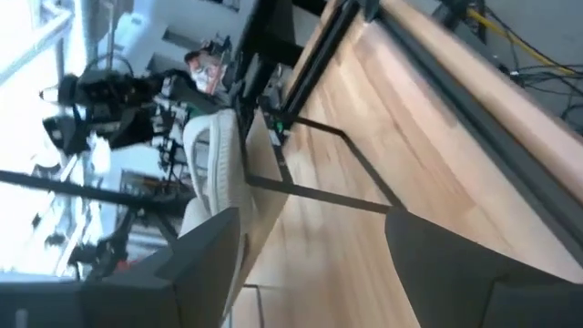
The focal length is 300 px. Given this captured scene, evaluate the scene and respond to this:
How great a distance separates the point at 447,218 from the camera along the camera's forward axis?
278 mm

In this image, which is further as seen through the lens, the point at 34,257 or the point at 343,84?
the point at 34,257

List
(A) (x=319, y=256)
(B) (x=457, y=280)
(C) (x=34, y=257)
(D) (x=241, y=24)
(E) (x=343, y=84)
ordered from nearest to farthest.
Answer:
(B) (x=457, y=280)
(A) (x=319, y=256)
(E) (x=343, y=84)
(D) (x=241, y=24)
(C) (x=34, y=257)

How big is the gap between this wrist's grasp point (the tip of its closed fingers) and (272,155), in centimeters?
17.9

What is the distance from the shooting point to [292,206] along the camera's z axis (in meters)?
0.59

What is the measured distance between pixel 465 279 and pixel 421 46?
35.8cm

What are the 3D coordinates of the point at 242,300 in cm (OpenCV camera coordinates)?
(-11.3, 32.8, 71.8)

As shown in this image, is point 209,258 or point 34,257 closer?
point 209,258

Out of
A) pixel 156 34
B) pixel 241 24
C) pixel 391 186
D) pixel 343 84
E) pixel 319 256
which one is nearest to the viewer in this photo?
pixel 391 186

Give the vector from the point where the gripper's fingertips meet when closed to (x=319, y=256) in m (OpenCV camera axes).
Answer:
(0.036, 0.123, 0.351)

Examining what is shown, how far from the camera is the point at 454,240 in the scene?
7.8 cm

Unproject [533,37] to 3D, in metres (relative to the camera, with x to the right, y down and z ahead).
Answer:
(0.854, -0.447, 1.023)

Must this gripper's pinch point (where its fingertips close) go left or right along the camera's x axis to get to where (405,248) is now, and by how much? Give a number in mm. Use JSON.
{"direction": "right", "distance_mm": 26}

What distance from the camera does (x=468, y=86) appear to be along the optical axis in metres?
0.28

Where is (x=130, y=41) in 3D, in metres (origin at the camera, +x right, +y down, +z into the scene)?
(-2.709, -2.125, 5.017)

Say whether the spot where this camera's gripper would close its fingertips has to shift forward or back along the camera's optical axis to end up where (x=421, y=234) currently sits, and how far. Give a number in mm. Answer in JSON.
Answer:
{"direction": "back", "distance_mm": 25}

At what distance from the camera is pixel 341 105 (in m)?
0.52

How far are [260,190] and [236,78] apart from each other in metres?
0.86

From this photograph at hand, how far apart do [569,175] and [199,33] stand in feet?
19.24

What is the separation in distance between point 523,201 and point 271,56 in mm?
849

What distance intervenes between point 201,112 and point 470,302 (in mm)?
758

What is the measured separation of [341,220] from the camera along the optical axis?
43.2cm

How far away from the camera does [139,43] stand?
5060mm

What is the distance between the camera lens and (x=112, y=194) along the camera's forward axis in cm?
83.7

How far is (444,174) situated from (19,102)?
559.6 centimetres

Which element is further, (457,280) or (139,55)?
(139,55)

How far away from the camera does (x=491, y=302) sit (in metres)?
0.06
